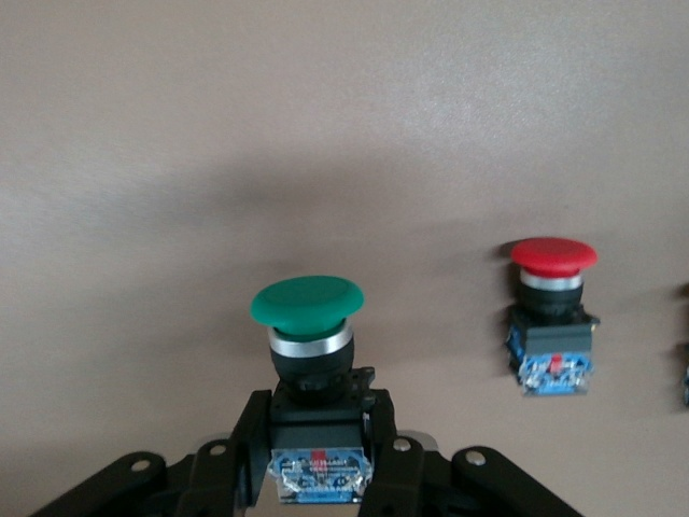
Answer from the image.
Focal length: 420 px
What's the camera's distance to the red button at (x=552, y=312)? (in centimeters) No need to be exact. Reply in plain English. I'd estimate 20 centimetres.
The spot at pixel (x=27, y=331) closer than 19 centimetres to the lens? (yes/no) no
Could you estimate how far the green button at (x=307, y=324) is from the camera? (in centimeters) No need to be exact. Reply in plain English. Depth: 13 centimetres.
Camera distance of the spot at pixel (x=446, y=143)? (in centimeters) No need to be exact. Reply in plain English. Maybe 21 centimetres.
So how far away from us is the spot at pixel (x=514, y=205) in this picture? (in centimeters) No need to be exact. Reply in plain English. Roughly 22 centimetres.
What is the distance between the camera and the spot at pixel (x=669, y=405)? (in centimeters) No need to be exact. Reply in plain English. Its depth is about 24 centimetres.
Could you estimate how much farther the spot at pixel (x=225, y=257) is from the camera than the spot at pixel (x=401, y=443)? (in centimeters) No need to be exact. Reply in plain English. It's 12 centimetres deeper.
